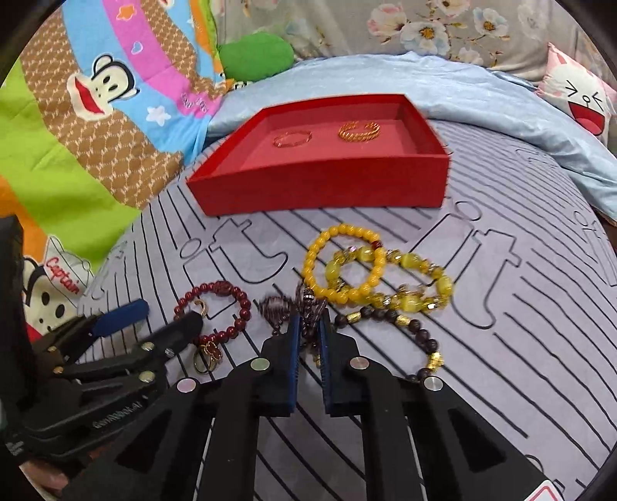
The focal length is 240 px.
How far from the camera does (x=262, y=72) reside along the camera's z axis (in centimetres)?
74.7

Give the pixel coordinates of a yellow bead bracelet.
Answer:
(312, 265)

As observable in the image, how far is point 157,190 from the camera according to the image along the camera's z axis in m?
0.351

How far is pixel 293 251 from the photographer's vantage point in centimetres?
18.6

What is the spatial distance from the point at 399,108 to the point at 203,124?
1.286ft

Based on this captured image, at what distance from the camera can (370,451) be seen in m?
0.046

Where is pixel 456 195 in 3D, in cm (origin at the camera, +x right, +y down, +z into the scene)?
(13.8, -6.0, 18.8)

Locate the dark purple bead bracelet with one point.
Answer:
[276,306]

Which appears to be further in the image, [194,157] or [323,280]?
[194,157]

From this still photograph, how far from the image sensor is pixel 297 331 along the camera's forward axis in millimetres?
103

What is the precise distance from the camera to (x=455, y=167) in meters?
0.216

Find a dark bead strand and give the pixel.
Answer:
(422, 333)

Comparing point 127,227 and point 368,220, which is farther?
point 127,227

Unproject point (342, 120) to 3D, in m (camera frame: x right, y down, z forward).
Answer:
(0.054, -0.228, 0.343)

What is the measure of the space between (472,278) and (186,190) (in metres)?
0.352

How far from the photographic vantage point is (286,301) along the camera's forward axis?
0.513ft

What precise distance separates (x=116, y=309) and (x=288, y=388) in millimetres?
167

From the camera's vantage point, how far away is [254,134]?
0.327 meters

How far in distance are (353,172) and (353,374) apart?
0.145 meters

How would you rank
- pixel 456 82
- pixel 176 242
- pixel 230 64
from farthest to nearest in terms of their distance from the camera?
1. pixel 230 64
2. pixel 456 82
3. pixel 176 242
